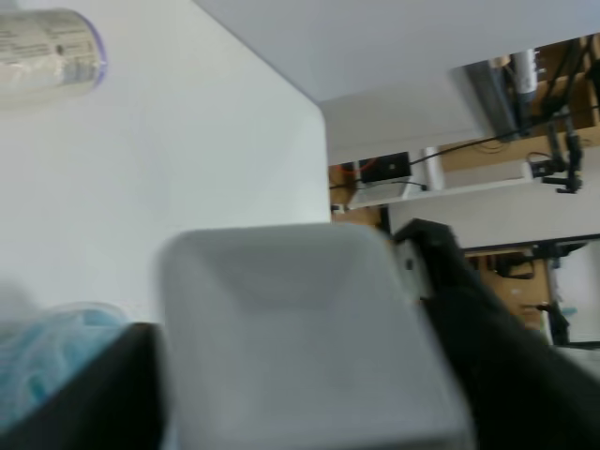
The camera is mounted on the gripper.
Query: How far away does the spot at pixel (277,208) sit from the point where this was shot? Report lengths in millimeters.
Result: 820 mm or so.
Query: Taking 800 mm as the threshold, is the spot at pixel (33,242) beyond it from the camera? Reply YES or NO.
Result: NO
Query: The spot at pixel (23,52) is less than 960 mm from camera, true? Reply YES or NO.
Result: YES
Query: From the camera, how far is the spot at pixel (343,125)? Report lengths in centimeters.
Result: Estimated at 140.1 cm.
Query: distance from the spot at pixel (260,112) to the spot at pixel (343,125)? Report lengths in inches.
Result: They're about 24.5 in apart.
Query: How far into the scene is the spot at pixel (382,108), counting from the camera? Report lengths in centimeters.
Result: The camera is 130.6 cm from the spot at pixel (382,108).
